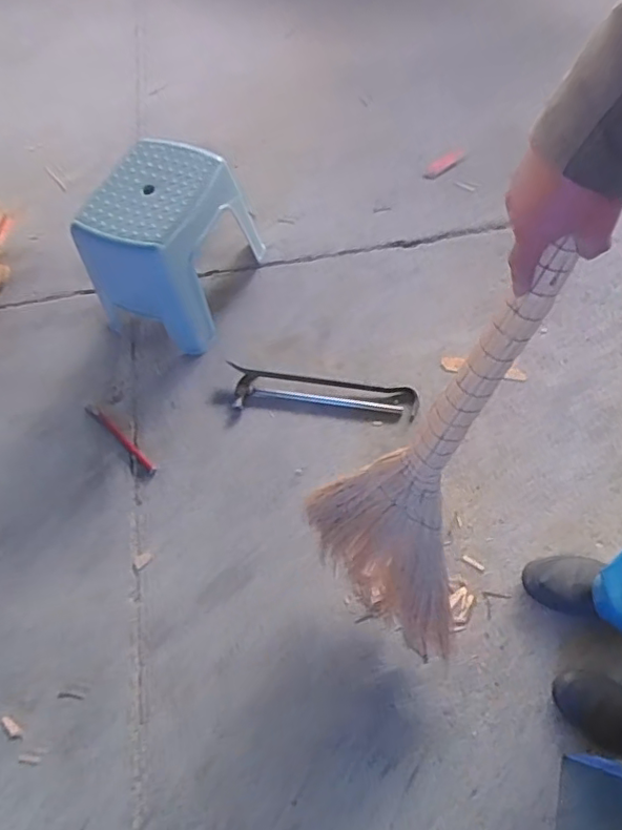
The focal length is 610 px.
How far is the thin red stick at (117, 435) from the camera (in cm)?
128.8
